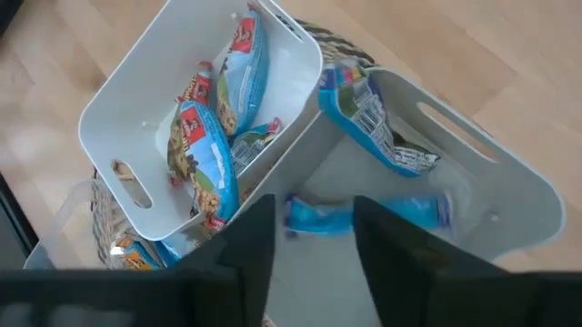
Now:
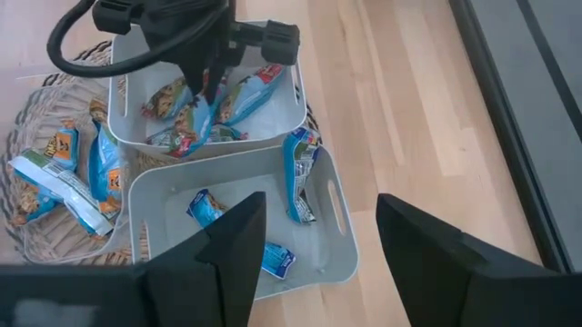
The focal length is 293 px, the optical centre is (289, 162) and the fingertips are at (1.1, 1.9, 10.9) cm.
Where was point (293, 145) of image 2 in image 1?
[332, 102]
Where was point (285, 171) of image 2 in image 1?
[351, 135]
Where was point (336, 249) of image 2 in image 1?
[495, 180]
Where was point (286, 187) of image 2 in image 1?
[367, 150]
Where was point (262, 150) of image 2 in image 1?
[308, 128]
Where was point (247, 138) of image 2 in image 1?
[280, 124]
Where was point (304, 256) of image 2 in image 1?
[456, 200]
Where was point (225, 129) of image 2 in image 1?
[248, 135]
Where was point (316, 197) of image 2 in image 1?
[418, 133]
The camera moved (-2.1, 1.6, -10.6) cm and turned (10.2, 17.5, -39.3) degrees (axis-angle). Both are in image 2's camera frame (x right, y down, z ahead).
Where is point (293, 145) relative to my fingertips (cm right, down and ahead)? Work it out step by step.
Match in image 1: (332, 102)
Lens distortion: small
Corrected for the turn = (332, 102) rotated by (-10.2, -17.5, 39.3) degrees = (259, 162)
Parallax in x = 259 - 293 = -34 px
Pixels from centre = 259 - 289 = -30 px
Depth = (focal length * move right - pixels from centre * move ahead) / parallax = (293 * (-2.1) - (-30) * (-10.6)) / (-34) = (-615.3 - 318) / (-34) = -933.3 / (-34) = 27.4 cm
Right of the camera = (x - centre x) * depth / focal length = (293 - 289) * 27.4 / 293 = 0.4 cm
Down from the camera = (y - centre y) * depth / focal length = (145 - 162) * 27.4 / 293 = -1.6 cm
Offset = (right, down, depth) - fingertips = (0.4, -1.6, 27.4) - (1.1, 1.9, 10.9) = (-0.7, -3.5, 16.5) cm
If I closed now, would that point be between the fingertips? no
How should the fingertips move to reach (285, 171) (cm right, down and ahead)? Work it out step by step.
Match in image 1: (351, 135)
Lens distortion: small
Corrected for the turn = (351, 135) rotated by (-10.2, -17.5, 39.3) degrees = (253, 199)
Parallax in x = 253 - 285 = -32 px
Pixels from centre = 253 - 289 = -36 px
Depth = (focal length * move right - pixels from centre * move ahead) / parallax = (293 * (-2.1) - (-36) * (-10.6)) / (-32) = (-615.3 - 381.6) / (-32) = -996.9 / (-32) = 31.2 cm
Right of the camera = (x - centre x) * depth / focal length = (285 - 289) * 31.2 / 293 = -0.4 cm
Down from the camera = (y - centre y) * depth / focal length = (171 - 162) * 31.2 / 293 = 1.0 cm
Offset = (right, down, depth) - fingertips = (-0.4, 1.0, 31.2) - (1.1, 1.9, 10.9) = (-1.5, -0.9, 20.3) cm
If I closed now, would that point be between the fingertips? no
